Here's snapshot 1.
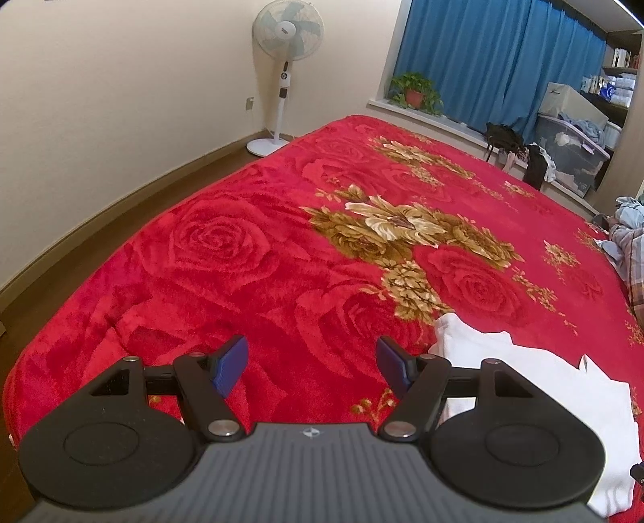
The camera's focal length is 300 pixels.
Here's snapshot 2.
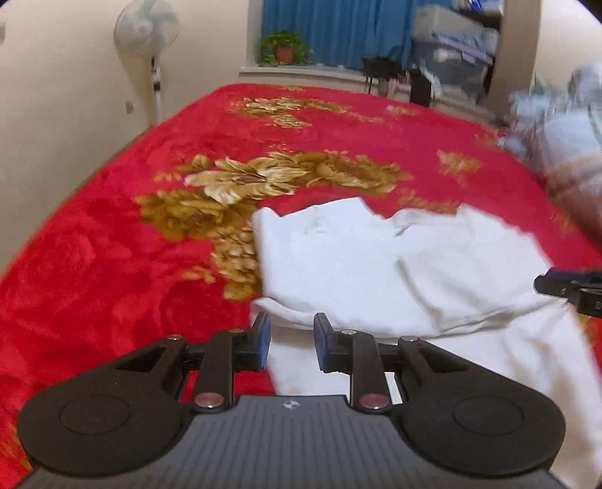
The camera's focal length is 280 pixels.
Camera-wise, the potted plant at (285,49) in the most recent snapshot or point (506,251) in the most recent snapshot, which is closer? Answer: Point (506,251) in the most recent snapshot is closer.
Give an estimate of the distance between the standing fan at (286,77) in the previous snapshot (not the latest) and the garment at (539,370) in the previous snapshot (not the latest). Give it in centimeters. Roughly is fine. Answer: approx 200 centimeters
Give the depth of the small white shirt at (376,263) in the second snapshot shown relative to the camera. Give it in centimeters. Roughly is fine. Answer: The depth is 30 centimeters.
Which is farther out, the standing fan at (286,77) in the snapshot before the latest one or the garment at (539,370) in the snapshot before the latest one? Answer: Farther: the standing fan
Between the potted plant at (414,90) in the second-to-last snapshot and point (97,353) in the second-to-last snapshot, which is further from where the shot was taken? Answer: The potted plant at (414,90) in the second-to-last snapshot is the farther one.
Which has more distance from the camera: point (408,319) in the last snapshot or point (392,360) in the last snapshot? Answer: That would be point (408,319) in the last snapshot.
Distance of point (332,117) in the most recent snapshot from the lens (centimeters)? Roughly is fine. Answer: Depth: 85 centimeters.
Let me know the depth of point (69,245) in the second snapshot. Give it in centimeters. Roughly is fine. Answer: Around 31 centimeters.
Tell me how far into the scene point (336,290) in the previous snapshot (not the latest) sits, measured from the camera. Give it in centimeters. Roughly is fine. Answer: 38 centimeters.
